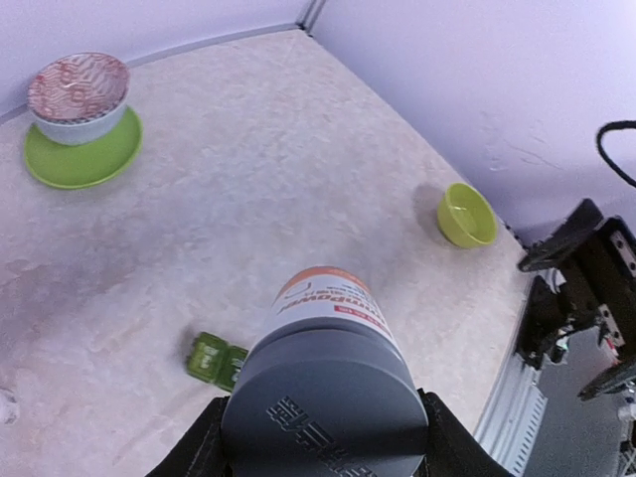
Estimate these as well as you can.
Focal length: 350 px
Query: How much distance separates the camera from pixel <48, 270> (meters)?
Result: 0.270 meters, roughly.
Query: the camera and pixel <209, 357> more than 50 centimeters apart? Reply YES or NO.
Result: NO
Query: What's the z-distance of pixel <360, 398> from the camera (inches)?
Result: 2.8 inches, roughly.
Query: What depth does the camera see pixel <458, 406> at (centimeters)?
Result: I'd say 39.4 centimeters.
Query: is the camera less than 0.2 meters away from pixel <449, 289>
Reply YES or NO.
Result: NO
